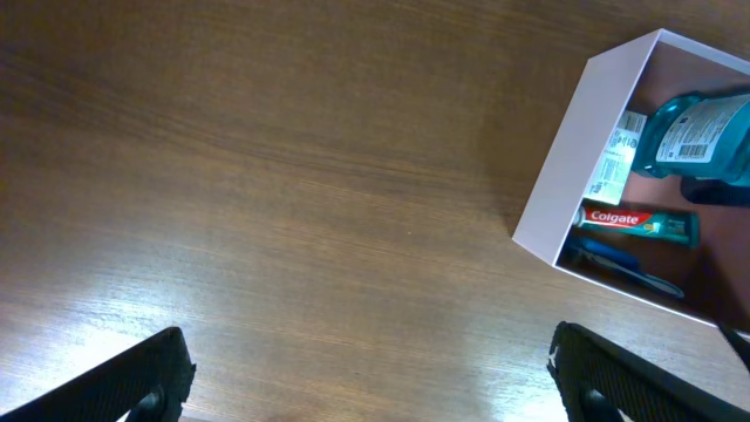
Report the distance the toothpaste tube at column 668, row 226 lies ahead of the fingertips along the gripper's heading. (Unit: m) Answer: 0.259 meters
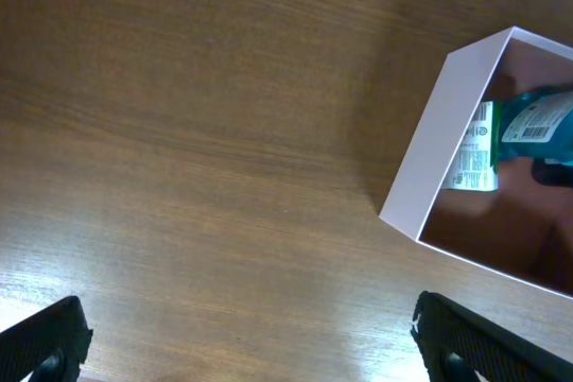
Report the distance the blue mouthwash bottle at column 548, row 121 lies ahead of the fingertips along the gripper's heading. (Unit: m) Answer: 0.222 meters
